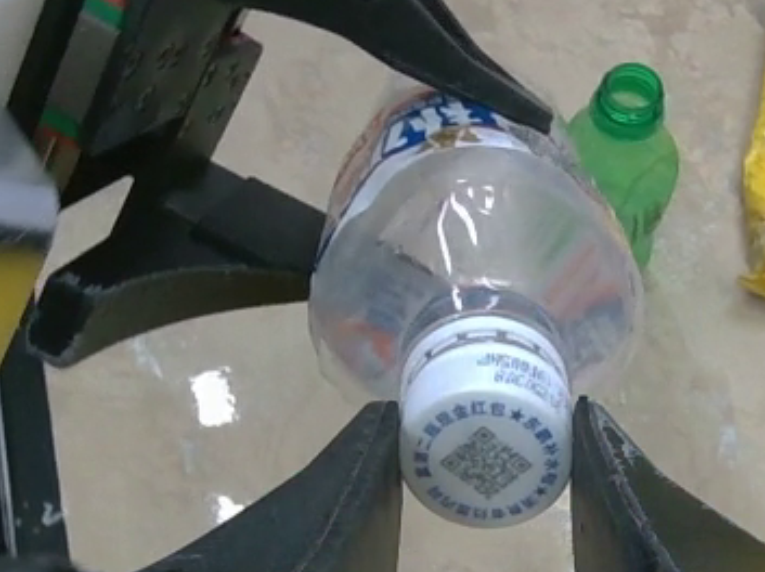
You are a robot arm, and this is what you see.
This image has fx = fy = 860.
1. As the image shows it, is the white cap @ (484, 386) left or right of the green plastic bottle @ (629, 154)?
left
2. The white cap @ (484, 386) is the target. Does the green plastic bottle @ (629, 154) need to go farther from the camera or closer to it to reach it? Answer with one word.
closer
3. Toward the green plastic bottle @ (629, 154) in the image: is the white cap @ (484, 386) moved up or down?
up
